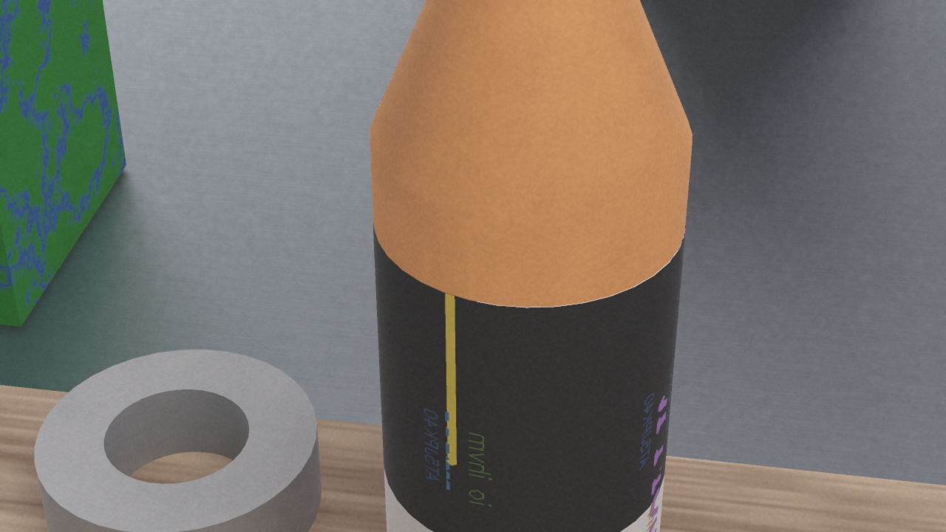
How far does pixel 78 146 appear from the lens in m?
1.926

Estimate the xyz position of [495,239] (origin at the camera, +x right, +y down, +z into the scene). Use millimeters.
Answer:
(4, -4, 256)

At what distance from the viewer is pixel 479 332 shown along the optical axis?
26.7cm

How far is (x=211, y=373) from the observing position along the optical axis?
0.381 meters

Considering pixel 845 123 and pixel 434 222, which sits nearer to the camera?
pixel 434 222

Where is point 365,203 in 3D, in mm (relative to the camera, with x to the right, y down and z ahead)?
(-133, -77, 2021)

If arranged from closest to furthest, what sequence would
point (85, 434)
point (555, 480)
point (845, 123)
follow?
1. point (555, 480)
2. point (85, 434)
3. point (845, 123)

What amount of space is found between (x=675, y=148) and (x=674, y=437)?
4.650 feet

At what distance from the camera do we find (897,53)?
2.345 m

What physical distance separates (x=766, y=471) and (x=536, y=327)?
0.442 feet

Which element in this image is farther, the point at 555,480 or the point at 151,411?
the point at 151,411

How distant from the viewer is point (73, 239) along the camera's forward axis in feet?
6.353

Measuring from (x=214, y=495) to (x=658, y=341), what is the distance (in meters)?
0.114

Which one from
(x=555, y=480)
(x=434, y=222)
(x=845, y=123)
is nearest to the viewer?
(x=434, y=222)

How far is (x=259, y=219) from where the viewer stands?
199.1 centimetres

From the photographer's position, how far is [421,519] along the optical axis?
30.0cm

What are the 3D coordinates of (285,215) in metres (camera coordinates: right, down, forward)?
(-0.229, -0.062, 1.999)

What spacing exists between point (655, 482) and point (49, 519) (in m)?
0.137

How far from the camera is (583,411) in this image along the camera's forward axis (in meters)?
0.277

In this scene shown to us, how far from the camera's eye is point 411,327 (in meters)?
0.276

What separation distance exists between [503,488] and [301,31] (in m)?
2.172

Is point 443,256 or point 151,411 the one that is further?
point 151,411

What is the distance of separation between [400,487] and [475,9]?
9.7 centimetres
